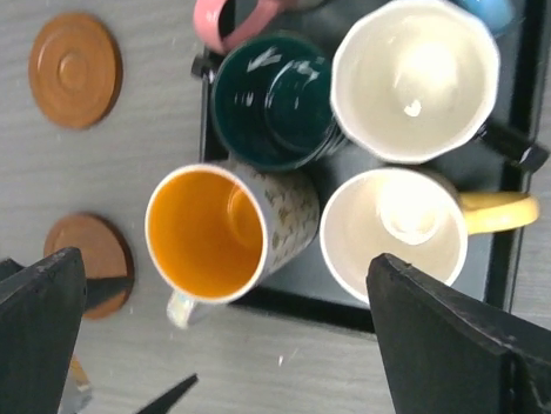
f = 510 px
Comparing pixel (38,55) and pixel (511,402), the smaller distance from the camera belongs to pixel (511,402).
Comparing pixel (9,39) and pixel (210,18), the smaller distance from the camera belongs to pixel (210,18).
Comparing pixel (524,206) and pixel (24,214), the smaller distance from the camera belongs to pixel (524,206).
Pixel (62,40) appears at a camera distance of 19 in.
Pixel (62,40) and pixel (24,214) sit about 8 in from each other.
